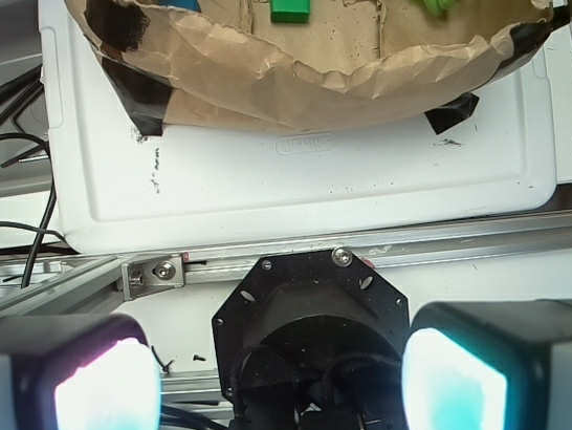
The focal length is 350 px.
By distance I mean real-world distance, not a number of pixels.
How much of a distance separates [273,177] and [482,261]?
0.183m

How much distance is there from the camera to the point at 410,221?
280 mm

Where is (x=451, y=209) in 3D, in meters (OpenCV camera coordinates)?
(0.133, -0.005, 0.280)

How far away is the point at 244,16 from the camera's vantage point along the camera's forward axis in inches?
10.96

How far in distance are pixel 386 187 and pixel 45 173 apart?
0.285 m

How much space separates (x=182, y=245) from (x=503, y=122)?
283mm

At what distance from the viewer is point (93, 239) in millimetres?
270

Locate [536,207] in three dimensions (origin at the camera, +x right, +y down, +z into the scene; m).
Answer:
(0.210, -0.006, 0.284)

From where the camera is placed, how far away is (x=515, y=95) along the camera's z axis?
0.934ft

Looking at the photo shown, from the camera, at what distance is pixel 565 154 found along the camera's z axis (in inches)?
11.15

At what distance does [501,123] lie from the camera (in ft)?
0.932

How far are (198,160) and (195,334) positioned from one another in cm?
14.0

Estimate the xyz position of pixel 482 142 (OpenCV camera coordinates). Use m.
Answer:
(0.162, -0.060, 0.283)

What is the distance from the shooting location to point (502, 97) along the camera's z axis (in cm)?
28.5

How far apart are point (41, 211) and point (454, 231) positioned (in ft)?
1.129

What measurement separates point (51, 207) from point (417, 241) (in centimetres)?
30.3

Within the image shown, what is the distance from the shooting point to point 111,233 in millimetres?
270

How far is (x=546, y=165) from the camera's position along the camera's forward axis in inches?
11.11
